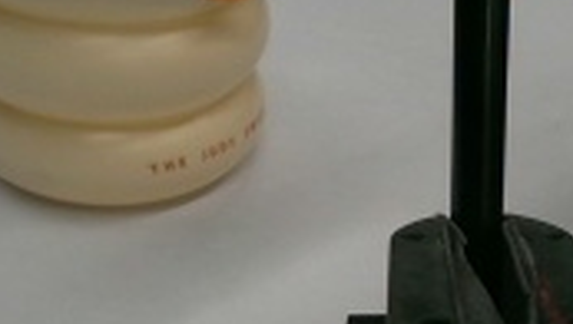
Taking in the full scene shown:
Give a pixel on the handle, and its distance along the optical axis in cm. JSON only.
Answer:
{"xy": [481, 47], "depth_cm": 9.5}

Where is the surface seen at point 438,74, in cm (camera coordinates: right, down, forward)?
(7.5, -4.3, 35.2)

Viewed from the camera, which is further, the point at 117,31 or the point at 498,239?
the point at 117,31

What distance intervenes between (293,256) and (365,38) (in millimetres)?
170

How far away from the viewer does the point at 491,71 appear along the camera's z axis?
9.5 cm

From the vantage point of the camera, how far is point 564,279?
0.084 m

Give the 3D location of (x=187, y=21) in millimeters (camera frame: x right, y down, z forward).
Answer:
(-27, -40, 219)

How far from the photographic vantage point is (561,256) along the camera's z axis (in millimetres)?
90

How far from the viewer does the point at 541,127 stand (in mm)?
321

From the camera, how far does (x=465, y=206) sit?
3.96 inches

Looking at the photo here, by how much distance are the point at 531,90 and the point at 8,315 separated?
252 mm

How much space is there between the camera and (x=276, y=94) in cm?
32.3

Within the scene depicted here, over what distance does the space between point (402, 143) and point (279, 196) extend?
65mm

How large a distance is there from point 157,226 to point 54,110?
4.8 centimetres

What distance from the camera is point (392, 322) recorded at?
77 millimetres

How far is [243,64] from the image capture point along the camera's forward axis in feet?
0.788
